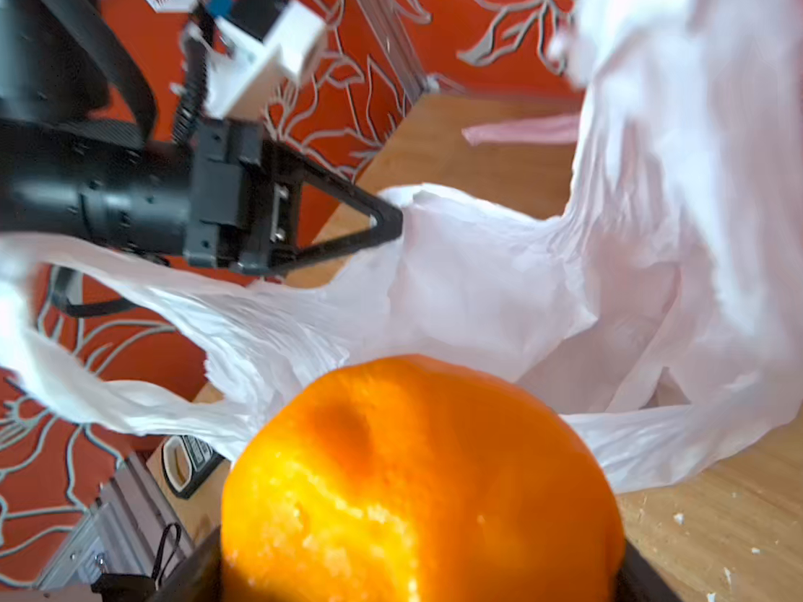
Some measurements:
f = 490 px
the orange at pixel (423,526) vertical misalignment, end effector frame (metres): up by 0.029
